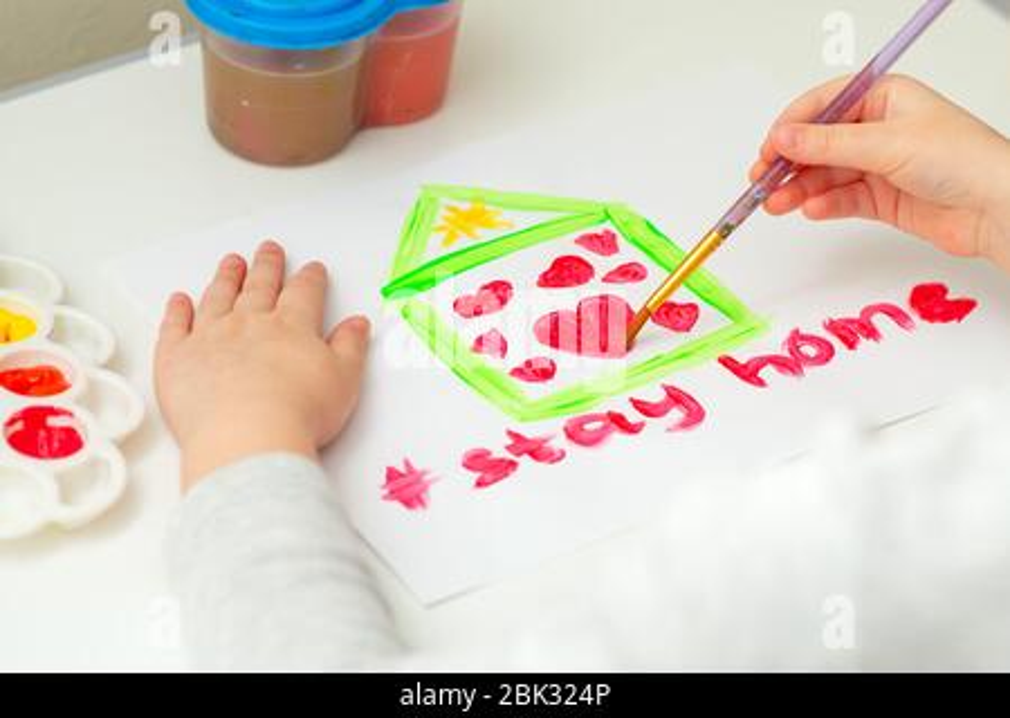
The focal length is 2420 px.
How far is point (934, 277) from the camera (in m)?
0.92
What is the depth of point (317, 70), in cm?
91.2
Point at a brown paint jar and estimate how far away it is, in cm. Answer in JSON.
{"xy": [283, 99], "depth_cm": 91.8}
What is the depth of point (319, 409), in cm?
82.0
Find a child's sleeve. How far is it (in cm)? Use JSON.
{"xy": [274, 573], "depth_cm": 75.4}
